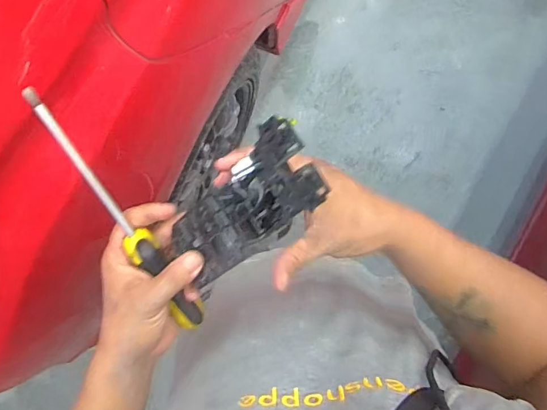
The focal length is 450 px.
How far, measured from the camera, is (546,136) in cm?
152.7

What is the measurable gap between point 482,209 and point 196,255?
1.330m

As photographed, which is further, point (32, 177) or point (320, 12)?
point (320, 12)

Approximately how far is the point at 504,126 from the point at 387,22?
1.721 ft

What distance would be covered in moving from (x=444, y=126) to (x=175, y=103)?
0.938 meters

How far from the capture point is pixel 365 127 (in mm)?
1520

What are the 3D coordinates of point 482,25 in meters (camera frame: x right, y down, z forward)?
(0.691, -0.596, 1.528)

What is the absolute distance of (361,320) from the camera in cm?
44.4

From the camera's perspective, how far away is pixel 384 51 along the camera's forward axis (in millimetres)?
1540

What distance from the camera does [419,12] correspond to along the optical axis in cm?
153.9

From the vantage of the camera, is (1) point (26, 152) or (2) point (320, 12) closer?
(1) point (26, 152)

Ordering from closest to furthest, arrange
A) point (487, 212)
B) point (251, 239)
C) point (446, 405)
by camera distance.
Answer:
point (446, 405) < point (251, 239) < point (487, 212)

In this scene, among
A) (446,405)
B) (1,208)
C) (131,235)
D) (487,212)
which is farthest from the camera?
(487,212)

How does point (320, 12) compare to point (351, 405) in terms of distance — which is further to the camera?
point (320, 12)

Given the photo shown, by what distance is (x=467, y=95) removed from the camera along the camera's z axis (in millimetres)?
1530

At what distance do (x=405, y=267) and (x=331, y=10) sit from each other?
1349 mm

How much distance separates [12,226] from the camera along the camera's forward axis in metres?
0.539

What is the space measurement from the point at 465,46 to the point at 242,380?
1492 mm

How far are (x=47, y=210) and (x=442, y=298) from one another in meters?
0.478

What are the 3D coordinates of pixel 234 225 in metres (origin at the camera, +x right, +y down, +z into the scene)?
(-0.031, 0.016, 0.355)

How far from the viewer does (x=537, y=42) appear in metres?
1.553

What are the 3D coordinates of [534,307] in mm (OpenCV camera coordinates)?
(225, 89, 399)

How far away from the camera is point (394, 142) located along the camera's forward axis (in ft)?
4.996
